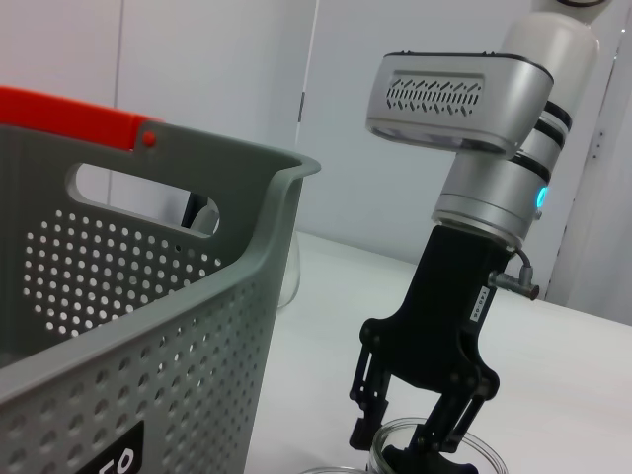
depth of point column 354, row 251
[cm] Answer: About 87.8 cm
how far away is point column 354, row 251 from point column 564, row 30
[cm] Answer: About 57.7 cm
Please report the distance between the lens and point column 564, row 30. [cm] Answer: About 31.9 cm
